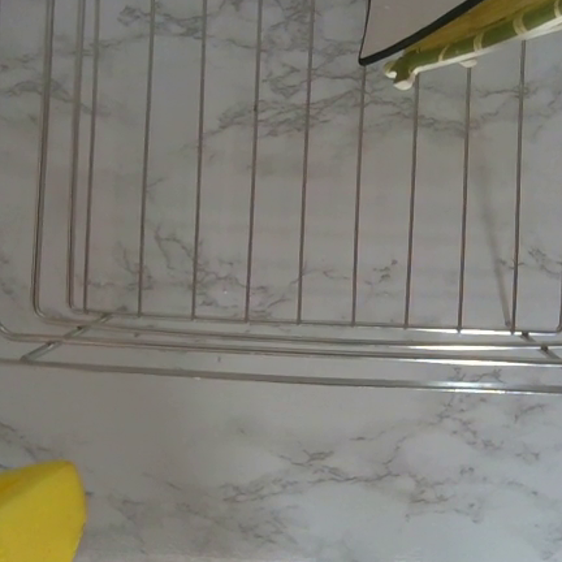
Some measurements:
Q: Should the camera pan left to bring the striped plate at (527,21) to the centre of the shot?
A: no
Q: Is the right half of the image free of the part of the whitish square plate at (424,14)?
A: no
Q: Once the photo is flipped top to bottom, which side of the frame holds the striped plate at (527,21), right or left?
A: right
